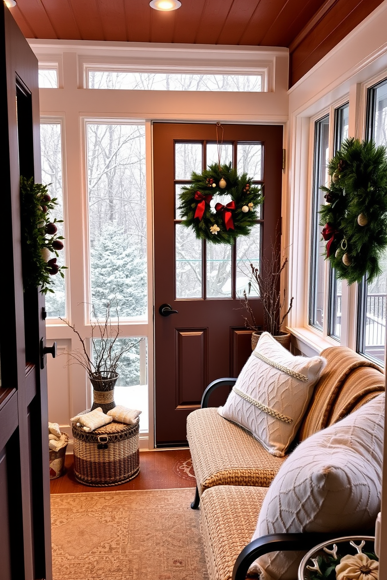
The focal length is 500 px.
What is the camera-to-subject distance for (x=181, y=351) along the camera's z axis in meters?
3.46

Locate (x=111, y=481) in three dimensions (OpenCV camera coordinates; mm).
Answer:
(-497, 1159, 3006)

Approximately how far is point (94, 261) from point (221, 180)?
1015 mm

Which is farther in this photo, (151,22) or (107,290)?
(107,290)

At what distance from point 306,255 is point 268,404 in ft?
4.48

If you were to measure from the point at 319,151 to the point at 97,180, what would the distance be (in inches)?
57.6

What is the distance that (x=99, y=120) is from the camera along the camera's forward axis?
3293 millimetres

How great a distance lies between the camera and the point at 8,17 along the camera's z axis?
1362 mm

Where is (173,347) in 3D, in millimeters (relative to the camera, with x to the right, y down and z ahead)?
(-142, 402, 3447)

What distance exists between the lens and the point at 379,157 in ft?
6.55

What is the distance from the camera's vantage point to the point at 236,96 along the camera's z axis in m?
3.30

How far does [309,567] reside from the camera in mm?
1134

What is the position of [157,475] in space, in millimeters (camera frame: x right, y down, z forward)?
(-225, 1171, 3135)

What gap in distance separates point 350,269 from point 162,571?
5.23 ft

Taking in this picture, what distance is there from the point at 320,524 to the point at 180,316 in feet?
7.42

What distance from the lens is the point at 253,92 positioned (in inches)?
130

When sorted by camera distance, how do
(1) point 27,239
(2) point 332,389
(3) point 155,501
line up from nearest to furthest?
(1) point 27,239
(2) point 332,389
(3) point 155,501

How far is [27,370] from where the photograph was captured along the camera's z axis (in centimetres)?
161

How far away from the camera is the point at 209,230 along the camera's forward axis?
3240mm

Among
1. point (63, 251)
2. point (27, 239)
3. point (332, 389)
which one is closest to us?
point (27, 239)

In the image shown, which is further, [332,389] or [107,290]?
[107,290]

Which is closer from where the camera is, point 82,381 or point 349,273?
point 349,273

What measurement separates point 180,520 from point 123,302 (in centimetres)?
146
